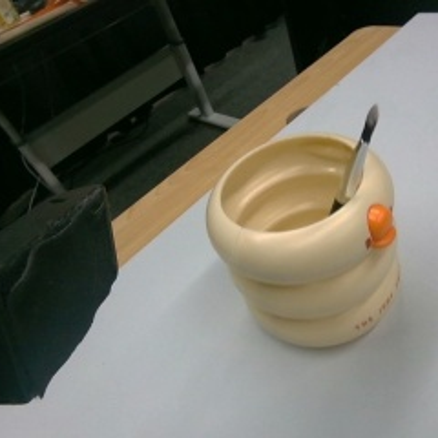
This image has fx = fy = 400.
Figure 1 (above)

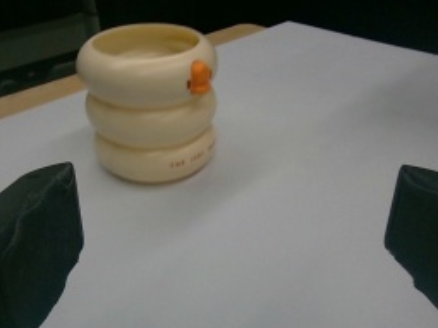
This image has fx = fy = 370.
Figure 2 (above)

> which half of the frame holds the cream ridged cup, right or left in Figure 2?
left
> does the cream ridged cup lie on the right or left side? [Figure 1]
right
